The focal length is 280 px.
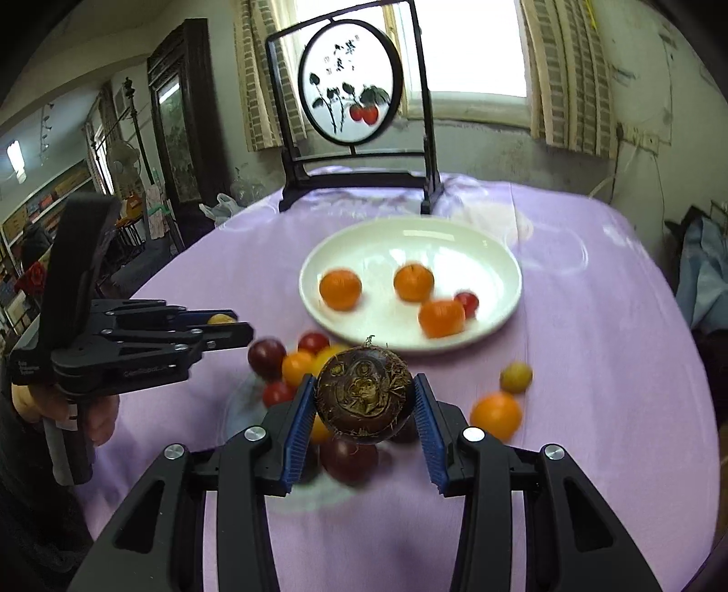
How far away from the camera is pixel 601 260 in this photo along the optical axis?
306mm

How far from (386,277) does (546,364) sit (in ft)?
0.693

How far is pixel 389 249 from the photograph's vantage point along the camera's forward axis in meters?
0.390

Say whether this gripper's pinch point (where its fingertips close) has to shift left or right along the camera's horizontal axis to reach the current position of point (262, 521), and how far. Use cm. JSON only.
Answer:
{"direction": "left", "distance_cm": 2.4}

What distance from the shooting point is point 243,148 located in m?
1.343

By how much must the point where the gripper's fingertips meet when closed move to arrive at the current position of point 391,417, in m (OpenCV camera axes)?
(0.008, 0.004, -0.029)

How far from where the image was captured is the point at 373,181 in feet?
1.842

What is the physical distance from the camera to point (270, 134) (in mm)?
1013

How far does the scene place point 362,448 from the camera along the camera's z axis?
6.38 inches

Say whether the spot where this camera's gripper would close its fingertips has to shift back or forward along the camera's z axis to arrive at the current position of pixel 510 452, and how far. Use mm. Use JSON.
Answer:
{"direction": "back", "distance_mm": 60}

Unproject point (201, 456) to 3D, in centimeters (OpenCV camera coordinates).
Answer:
(-5.0, 4.4, 6.6)

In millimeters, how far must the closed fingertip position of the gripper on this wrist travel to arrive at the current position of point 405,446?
95

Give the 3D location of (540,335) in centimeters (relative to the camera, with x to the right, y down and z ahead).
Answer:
(17.7, 2.6, 24.5)

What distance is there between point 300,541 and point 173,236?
6.942ft

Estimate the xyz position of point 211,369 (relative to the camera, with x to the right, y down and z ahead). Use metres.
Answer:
(-0.171, 0.066, 0.273)

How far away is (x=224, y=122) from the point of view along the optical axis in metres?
1.246

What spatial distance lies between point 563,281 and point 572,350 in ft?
0.378

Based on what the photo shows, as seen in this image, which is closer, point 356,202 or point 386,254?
point 386,254

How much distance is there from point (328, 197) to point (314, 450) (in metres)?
0.564

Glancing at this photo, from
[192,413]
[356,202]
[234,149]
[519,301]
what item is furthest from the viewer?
[234,149]

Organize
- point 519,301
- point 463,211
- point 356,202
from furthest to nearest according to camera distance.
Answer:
point 356,202, point 463,211, point 519,301

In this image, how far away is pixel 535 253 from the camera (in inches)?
13.52

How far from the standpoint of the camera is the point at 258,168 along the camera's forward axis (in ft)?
4.583

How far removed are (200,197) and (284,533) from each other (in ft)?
5.908

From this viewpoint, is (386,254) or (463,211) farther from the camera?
(463,211)

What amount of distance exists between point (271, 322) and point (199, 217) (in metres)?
1.656

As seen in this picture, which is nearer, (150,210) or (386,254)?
(386,254)
